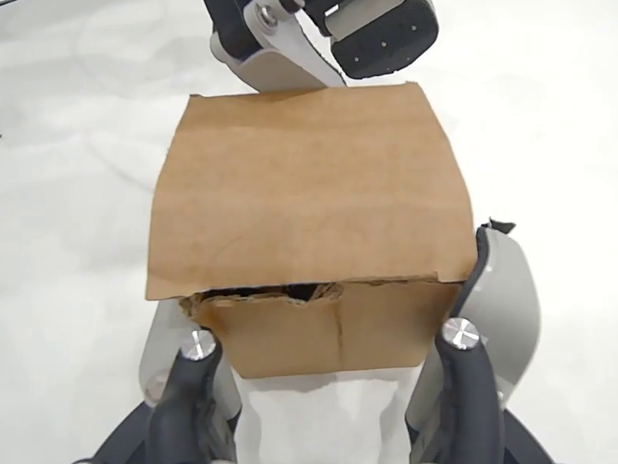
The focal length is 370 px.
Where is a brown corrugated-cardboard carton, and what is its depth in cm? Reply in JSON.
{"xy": [311, 224], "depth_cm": 9.2}
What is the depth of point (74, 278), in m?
0.19
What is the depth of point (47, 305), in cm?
18.2
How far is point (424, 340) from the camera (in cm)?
12.1
